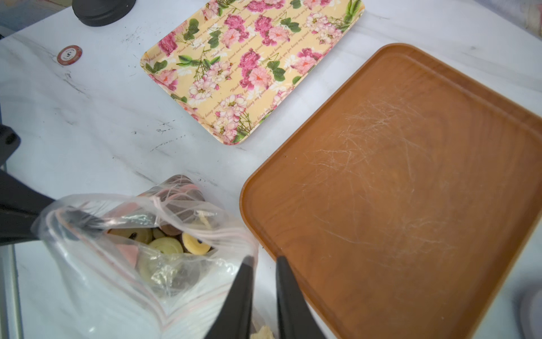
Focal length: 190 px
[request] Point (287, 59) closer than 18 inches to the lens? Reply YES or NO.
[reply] YES
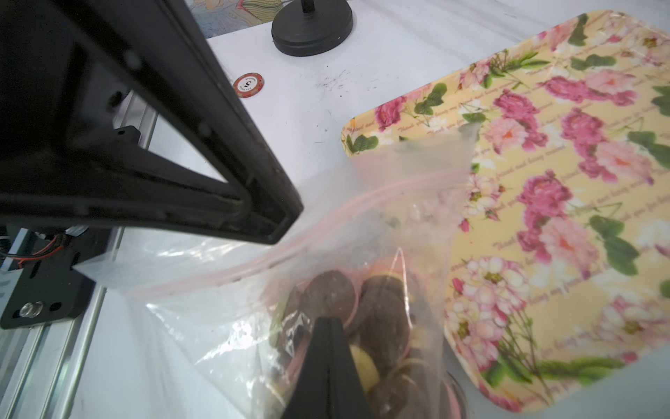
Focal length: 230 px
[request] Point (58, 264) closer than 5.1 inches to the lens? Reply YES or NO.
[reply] NO
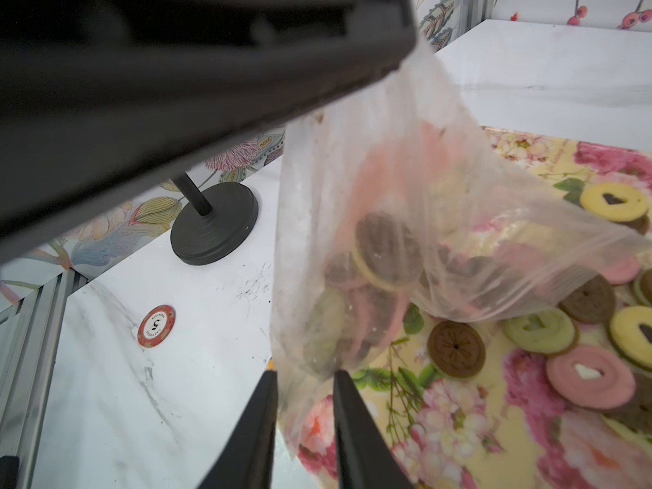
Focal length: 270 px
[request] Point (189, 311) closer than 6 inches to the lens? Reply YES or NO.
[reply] NO
